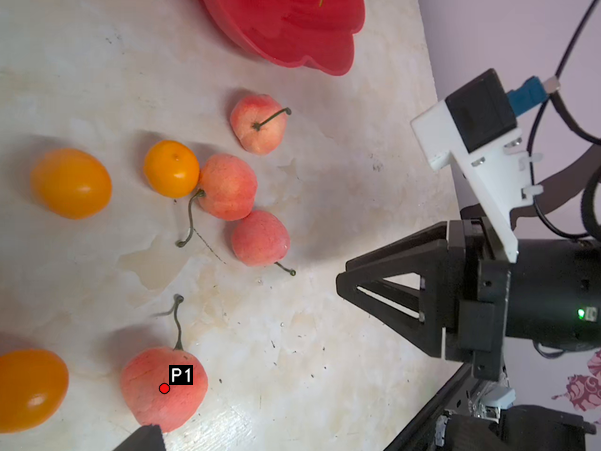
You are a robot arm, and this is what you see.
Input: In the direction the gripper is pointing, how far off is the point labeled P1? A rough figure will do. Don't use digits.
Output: Five centimetres.
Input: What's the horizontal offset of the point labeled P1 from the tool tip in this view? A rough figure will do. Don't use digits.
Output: Left by seven centimetres.
